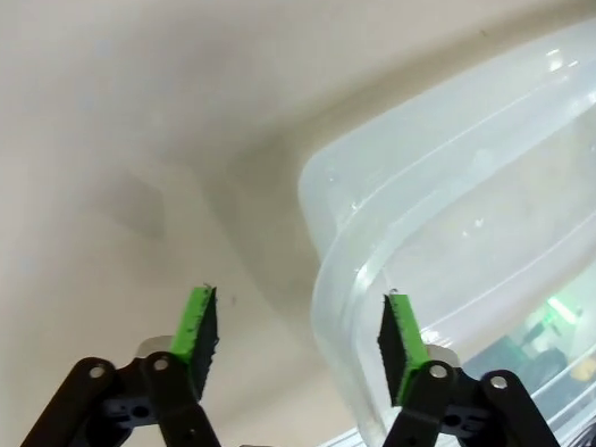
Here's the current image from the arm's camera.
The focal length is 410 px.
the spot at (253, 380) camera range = 223 mm
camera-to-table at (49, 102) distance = 137 mm
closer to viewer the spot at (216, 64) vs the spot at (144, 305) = The spot at (216, 64)
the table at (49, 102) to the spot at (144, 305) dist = 102 mm
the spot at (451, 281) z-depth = 233 mm
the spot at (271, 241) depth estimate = 189 mm
